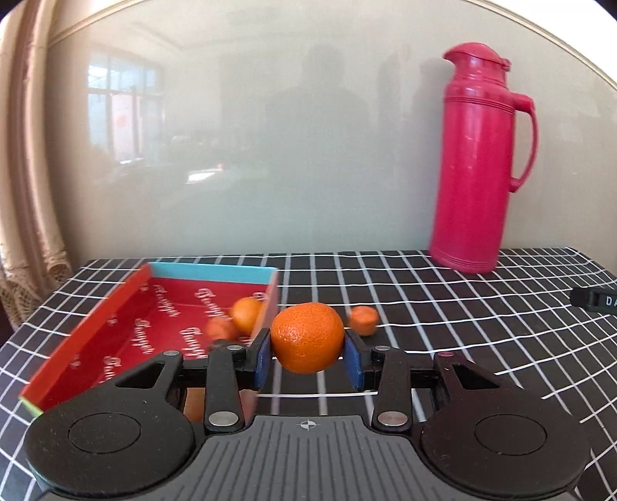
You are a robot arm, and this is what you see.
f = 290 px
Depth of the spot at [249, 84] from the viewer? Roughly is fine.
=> Roughly 41 cm from the viewpoint.
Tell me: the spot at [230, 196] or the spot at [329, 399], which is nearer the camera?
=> The spot at [329, 399] is nearer.
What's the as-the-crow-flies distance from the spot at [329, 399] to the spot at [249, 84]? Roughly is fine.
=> Best guess: 47 cm.
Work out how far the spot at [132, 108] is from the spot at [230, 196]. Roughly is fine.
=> That's roughly 27 cm.
